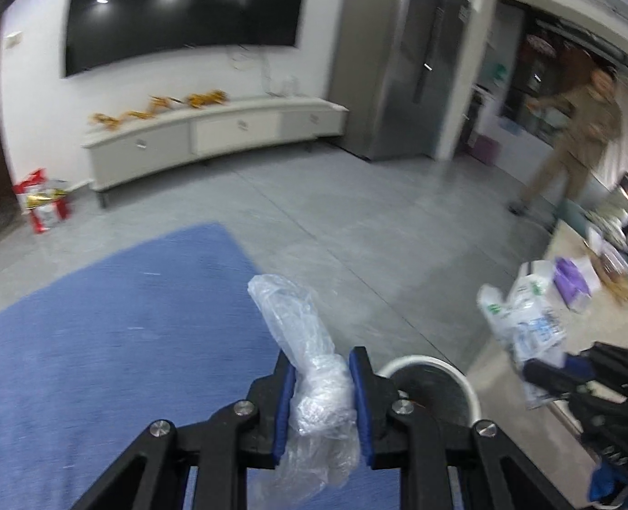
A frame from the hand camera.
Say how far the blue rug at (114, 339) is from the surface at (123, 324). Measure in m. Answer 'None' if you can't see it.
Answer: 0.023
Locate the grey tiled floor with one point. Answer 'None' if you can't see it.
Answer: (373, 229)
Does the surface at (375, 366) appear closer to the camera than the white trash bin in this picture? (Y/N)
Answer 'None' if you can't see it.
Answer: N
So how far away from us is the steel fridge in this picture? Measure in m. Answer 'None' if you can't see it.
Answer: 1.598
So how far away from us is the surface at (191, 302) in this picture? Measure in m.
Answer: 0.324
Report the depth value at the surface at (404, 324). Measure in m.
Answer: 0.928
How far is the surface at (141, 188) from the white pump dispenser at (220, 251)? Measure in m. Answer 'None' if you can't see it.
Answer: None
